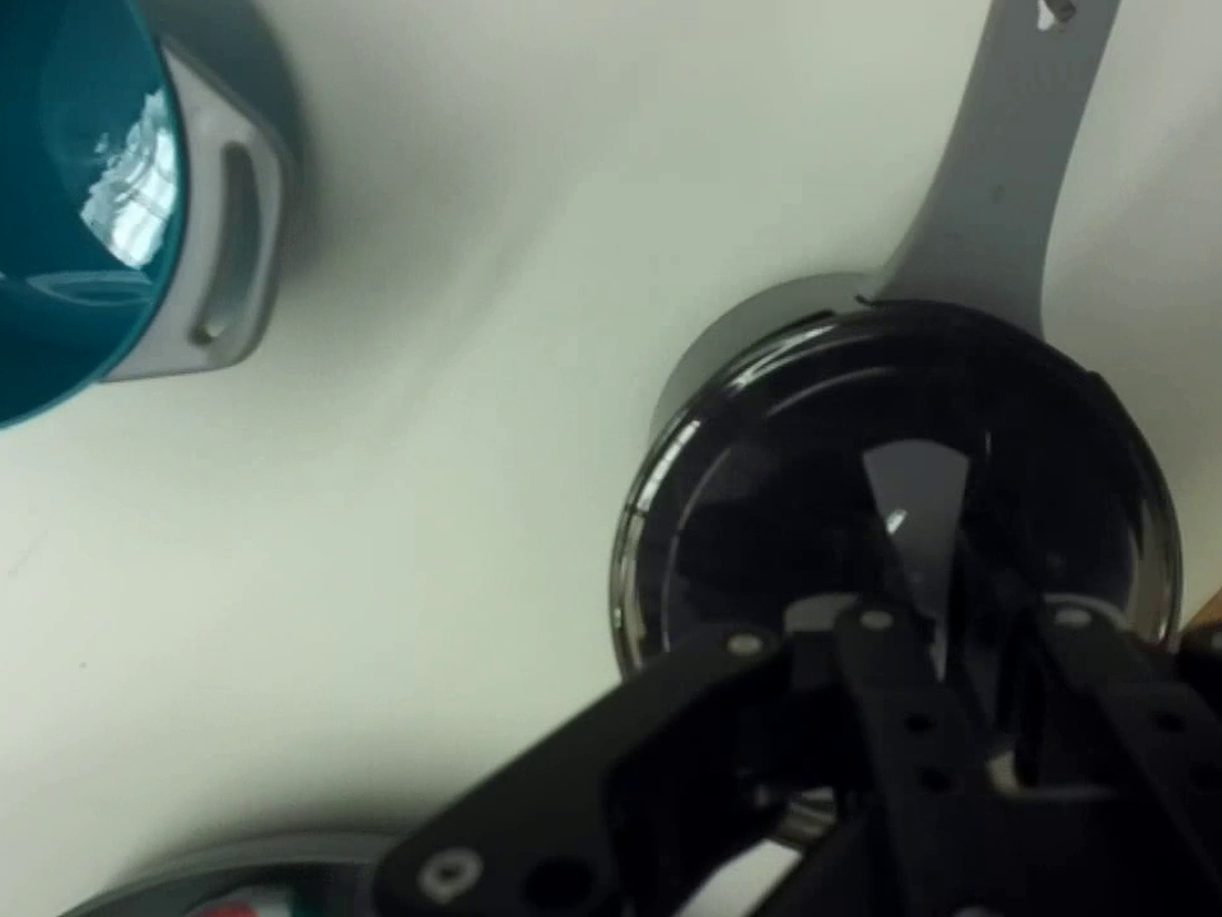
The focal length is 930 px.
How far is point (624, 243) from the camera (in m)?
0.255
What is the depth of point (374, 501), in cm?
27.1
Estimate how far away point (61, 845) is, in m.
0.298
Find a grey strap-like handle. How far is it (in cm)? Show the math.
Position in the image: (206, 329)
Opposite edges: (184, 372), (231, 97)
Size in pixels = √((231 − 184)² + (372 − 97)²) = 279 px
Real size ≈ 5.1 cm
Distance = focal length × real size ÷ size in pixels = 930 × 5.1 ÷ 279 = 17.0 cm
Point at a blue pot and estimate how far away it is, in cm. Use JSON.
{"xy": [105, 167], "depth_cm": 23.4}
